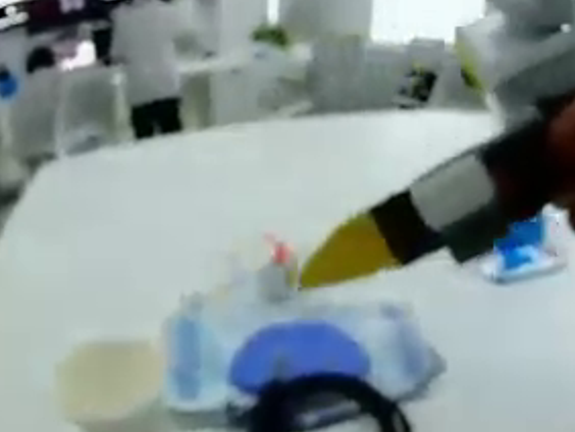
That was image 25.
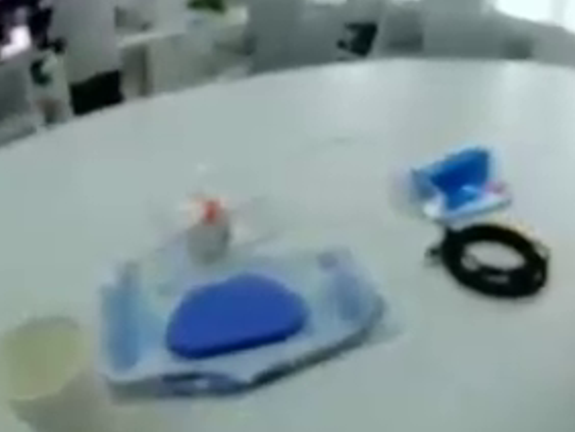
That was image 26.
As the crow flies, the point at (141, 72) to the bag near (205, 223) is 123 in.
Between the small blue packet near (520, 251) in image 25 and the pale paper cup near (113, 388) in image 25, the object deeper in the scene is the small blue packet.
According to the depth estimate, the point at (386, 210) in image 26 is 19 in from the camera.
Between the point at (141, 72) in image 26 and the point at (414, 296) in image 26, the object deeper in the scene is the point at (141, 72) in image 26.
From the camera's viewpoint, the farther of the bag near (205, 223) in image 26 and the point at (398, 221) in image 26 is the point at (398, 221) in image 26.
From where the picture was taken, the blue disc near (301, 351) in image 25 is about 13 in away.
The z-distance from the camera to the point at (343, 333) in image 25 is 14 in.
